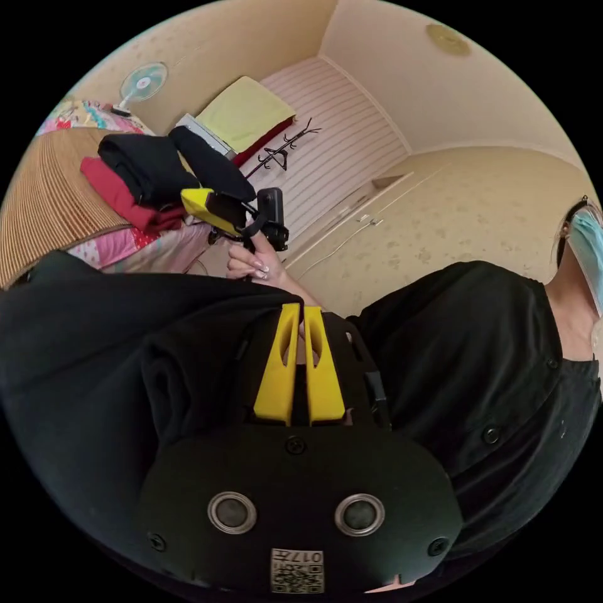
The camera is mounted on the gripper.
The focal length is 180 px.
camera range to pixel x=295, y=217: 8.7 ft
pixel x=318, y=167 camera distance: 7.2 ft
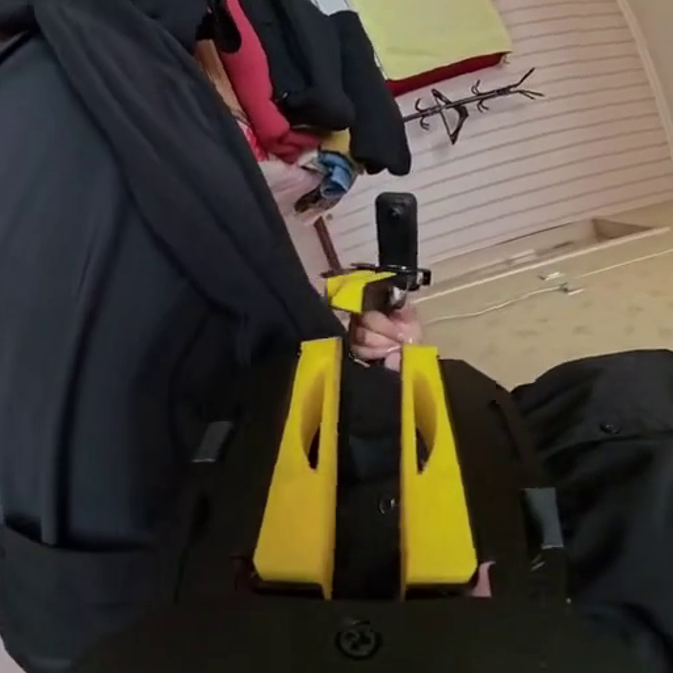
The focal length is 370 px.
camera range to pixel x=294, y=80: 2.4 ft
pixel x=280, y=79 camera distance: 2.3 ft
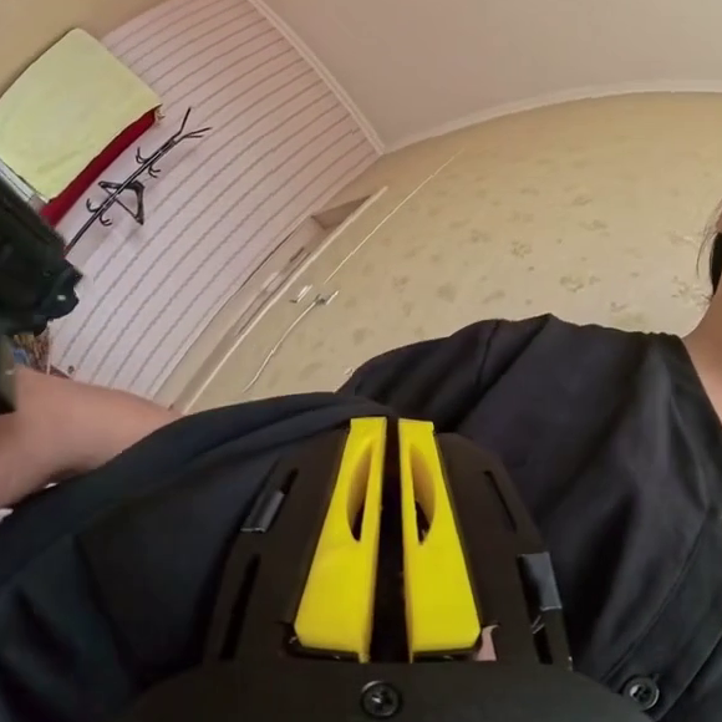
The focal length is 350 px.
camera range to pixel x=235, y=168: 8.4 ft
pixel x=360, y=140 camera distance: 10.0 ft
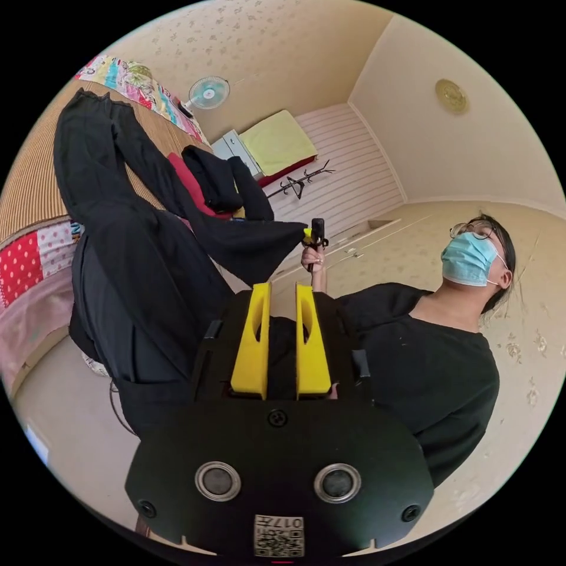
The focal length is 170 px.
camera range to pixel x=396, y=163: 7.3 ft
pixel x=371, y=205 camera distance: 9.1 ft
